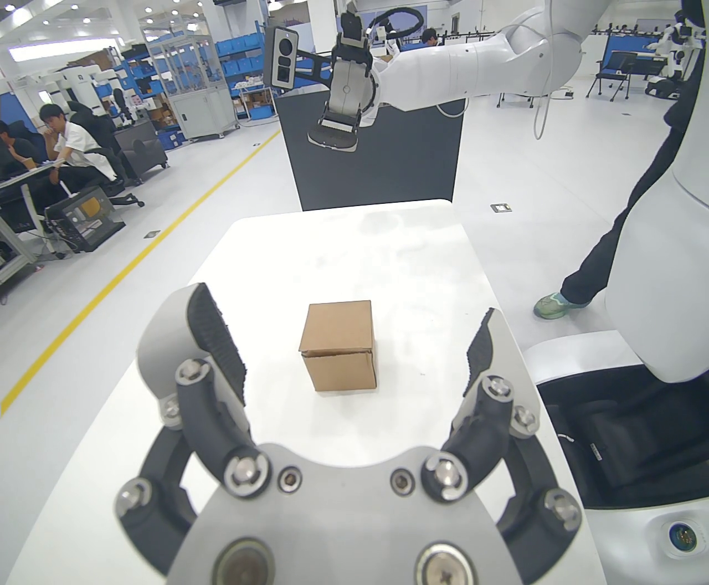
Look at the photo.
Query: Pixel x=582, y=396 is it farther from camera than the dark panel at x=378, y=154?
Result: no
